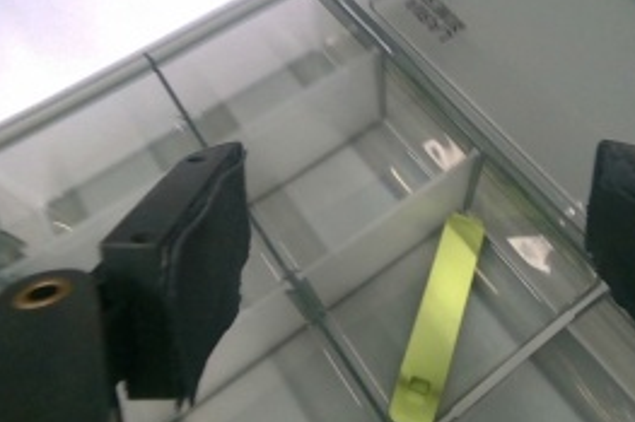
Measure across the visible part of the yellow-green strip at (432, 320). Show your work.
Actual size: about 1.3 cm
Edges: (417, 316), (458, 328)
Size in the image = sqrt((458 - 417)^2 + (328 - 316)^2) = 43 px
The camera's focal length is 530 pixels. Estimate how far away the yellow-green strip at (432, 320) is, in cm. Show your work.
Distance from the camera = focal length * actual size / size in the image = 530 * 1.3 / 43 = 16.0 cm
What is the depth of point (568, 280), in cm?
17.2
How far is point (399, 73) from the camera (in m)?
0.17
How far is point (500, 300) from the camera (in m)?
0.17
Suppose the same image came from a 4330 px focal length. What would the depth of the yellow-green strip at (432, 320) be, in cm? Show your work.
Distance from the camera = focal length * actual size / size in the image = 4330 * 1.3 / 43 = 130.9 cm
